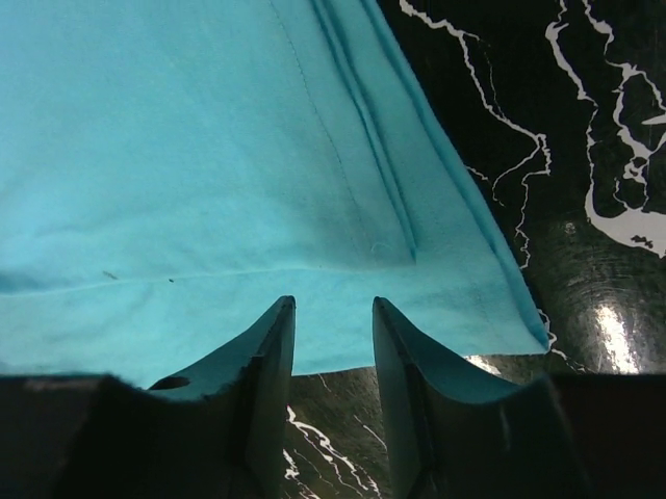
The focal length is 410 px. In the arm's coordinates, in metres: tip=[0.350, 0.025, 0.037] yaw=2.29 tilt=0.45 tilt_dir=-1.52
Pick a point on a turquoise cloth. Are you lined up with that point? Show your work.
Turquoise cloth: at (211, 158)
Going straight down, the gripper lands at: (353, 269)
Error right in the image ≈ -0.063 m
Error up in the image ≈ 0.039 m
Image right, in the arm's axes = (cos(yaw), sin(yaw)) = (cos(2.29), sin(2.29)) = (-0.659, 0.752)
Image up, in the arm's axes = (-sin(yaw), cos(yaw)) = (-0.752, -0.659)
Move = error right · image right + error up · image up = -0.063 · (-0.659, 0.752) + 0.039 · (-0.752, -0.659) = (0.012, -0.073) m
Target = tip + move = (0.350, 0.025) + (0.012, -0.073) = (0.362, -0.048) m
Distance to move = √(0.012² + (-0.073)²) = 0.074 m
Lined up (within 0.02 m)? 0.074 ≥ 0.02, so no
